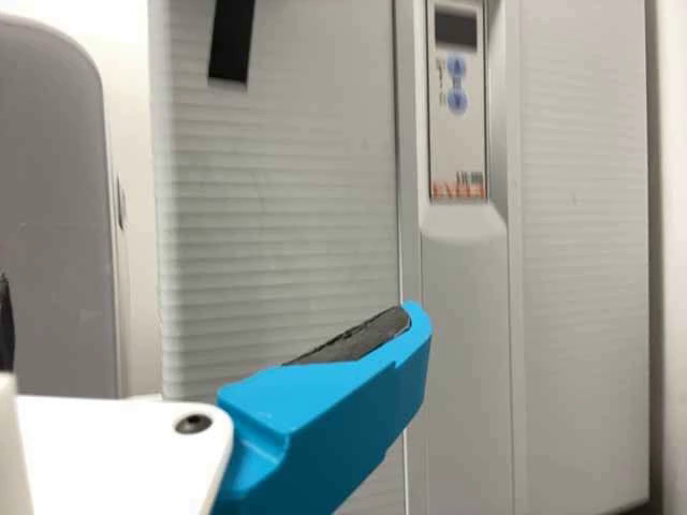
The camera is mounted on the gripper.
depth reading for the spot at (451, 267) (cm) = 27.0
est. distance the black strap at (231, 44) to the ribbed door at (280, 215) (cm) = 8.2
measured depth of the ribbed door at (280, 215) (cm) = 23.7
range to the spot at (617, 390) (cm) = 32.8
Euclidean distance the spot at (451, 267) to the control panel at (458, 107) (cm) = 9.0
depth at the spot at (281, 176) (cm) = 23.6
